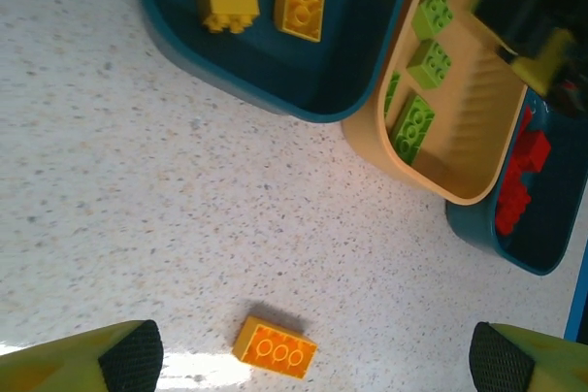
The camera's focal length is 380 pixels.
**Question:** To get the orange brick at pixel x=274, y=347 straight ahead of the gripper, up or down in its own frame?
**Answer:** down

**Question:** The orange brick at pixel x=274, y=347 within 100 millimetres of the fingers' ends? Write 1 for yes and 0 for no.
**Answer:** 0

